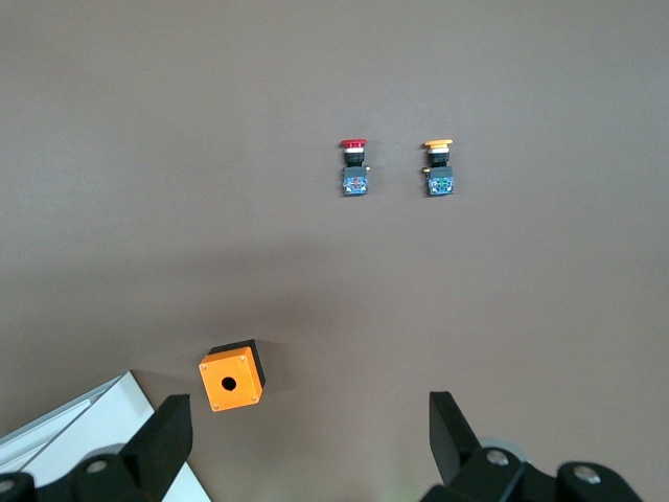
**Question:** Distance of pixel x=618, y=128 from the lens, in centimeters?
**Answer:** 58.4 cm

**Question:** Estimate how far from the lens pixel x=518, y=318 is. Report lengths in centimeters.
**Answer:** 63.3 cm

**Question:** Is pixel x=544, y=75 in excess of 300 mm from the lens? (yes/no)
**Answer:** yes

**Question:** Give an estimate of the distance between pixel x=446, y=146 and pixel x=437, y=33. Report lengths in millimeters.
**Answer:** 161 mm

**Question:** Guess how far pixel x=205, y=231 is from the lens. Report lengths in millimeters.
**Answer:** 617 mm

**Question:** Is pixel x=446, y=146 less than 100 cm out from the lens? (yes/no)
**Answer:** yes

